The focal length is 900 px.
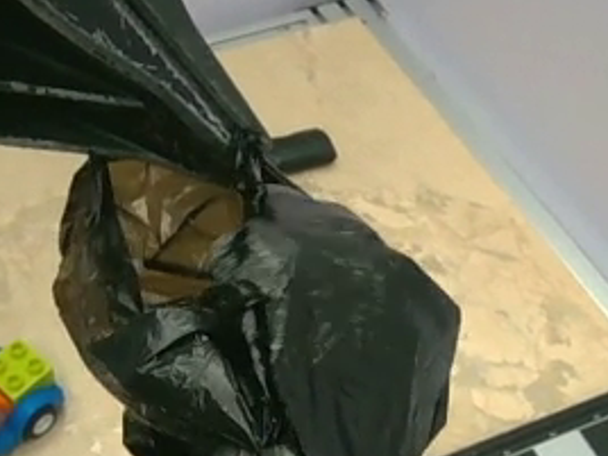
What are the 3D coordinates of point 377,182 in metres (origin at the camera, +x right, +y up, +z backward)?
(0.057, 0.034, -0.719)

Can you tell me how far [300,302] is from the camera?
149 mm

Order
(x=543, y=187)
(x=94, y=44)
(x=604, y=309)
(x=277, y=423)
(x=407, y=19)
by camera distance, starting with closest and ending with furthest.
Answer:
(x=277, y=423) → (x=94, y=44) → (x=604, y=309) → (x=543, y=187) → (x=407, y=19)

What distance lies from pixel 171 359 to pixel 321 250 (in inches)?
1.34

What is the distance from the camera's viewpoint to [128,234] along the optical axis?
8.08 inches

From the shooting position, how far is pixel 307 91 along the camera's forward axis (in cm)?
77.9

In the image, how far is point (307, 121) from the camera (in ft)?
2.48

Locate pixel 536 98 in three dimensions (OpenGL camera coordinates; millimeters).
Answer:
(182, 99, -729)

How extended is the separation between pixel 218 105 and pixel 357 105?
56.3cm

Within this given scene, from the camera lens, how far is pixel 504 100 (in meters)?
0.76

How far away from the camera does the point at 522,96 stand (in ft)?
2.43

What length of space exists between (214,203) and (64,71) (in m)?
0.05

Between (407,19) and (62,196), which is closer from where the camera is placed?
(62,196)

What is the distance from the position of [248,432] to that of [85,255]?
0.08 metres

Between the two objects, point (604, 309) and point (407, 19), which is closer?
point (604, 309)

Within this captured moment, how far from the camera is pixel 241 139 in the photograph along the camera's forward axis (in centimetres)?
22.2

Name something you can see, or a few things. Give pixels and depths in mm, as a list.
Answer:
- bag [284,330]: 145 mm

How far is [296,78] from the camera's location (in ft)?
2.59
